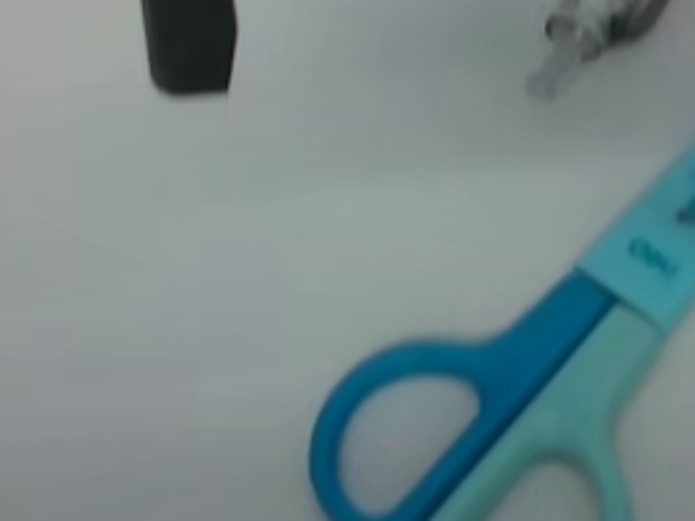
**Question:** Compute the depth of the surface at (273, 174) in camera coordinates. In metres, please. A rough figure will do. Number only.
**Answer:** 0.28

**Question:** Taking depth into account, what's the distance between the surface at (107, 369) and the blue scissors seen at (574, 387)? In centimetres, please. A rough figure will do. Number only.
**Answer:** 8

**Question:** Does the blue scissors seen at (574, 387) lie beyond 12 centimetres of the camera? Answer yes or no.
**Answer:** Yes

